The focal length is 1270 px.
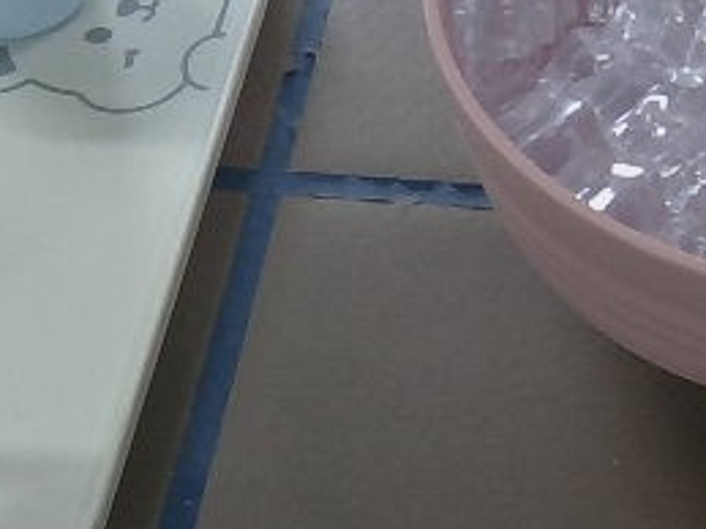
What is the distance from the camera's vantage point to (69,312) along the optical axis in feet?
1.218

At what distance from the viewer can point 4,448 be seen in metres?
0.344

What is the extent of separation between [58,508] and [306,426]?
67mm

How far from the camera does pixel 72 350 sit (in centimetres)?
36.2

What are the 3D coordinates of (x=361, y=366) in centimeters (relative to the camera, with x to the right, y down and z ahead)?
(0.2, 2.8, 35.2)

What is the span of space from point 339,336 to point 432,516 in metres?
0.063

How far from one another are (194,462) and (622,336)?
0.119 m

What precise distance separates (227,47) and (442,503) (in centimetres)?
19.0

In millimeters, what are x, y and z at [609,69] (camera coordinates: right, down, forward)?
(63, -48, 311)

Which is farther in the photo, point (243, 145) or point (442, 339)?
point (243, 145)

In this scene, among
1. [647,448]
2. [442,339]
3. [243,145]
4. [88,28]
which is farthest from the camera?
[88,28]

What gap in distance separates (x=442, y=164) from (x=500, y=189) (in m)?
0.111

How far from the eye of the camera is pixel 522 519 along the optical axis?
1.043 feet

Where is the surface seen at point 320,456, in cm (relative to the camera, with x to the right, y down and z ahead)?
(-0.9, 5.1, 33.5)

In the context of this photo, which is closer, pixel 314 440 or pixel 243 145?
pixel 314 440

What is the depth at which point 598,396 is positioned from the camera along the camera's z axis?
0.339 metres

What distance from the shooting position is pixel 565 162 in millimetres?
288

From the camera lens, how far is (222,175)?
40.3 cm

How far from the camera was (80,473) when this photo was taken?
337mm

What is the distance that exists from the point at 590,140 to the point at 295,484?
118 millimetres

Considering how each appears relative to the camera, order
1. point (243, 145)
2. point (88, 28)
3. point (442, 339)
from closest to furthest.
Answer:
point (442, 339) → point (243, 145) → point (88, 28)

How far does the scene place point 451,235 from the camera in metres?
0.379
